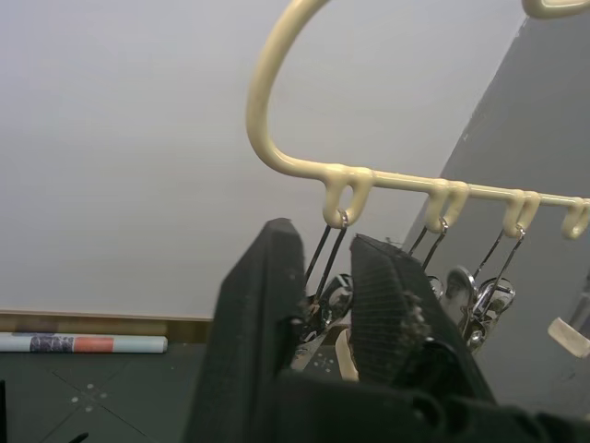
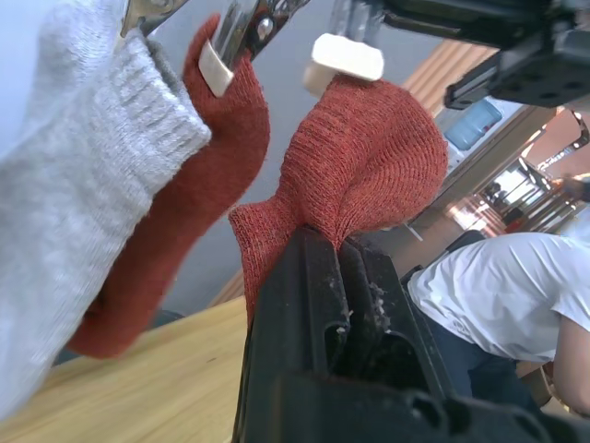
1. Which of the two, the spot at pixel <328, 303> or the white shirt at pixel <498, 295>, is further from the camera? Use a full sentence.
Seen from the camera, of the spot at pixel <328, 303> and the white shirt at pixel <498, 295> the further one is the white shirt at pixel <498, 295>.
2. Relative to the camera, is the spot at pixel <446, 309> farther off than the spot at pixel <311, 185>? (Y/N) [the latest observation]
Y
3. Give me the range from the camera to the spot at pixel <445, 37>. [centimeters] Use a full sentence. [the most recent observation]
Looking through the camera, the spot at pixel <445, 37> is about 15.0 centimeters away.
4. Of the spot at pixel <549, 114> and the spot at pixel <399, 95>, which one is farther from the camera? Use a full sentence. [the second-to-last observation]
Measured from the camera, the farther of the spot at pixel <399, 95> and the spot at pixel <549, 114> is the spot at pixel <399, 95>.
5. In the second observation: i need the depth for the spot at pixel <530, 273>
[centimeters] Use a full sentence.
The z-distance from the camera to the spot at pixel <530, 273> is 85.1 centimeters.
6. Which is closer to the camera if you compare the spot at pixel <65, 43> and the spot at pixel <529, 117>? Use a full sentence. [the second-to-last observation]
Checking the spot at pixel <65, 43> against the spot at pixel <529, 117>, the one with less depth is the spot at pixel <65, 43>.
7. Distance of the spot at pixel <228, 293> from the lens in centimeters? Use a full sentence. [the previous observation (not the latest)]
The distance between the lens and the spot at pixel <228, 293> is 7.6 centimeters.
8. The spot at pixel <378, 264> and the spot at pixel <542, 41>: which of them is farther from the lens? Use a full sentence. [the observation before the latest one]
Between the spot at pixel <378, 264> and the spot at pixel <542, 41>, the one lying at greater depth is the spot at pixel <542, 41>.
